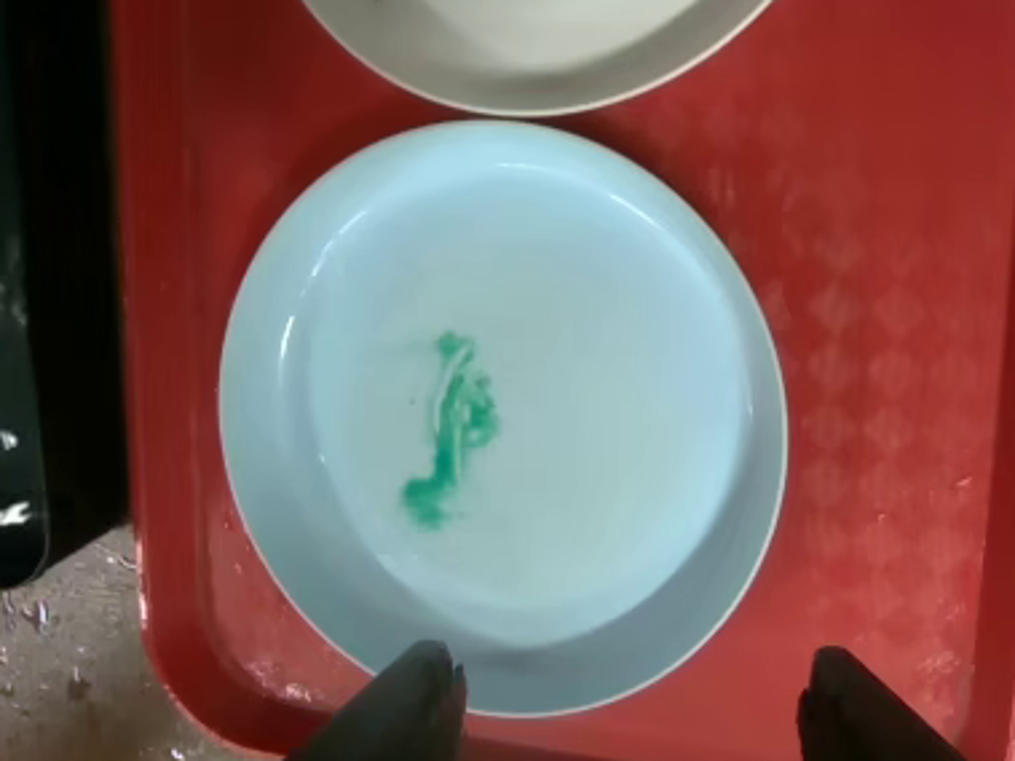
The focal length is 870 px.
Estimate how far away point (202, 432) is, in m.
0.316
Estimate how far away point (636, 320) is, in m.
0.273
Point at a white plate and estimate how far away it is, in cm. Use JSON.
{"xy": [504, 411], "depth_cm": 28.7}
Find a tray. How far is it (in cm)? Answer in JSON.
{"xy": [874, 140], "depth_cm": 25.3}
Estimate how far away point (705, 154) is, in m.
0.264
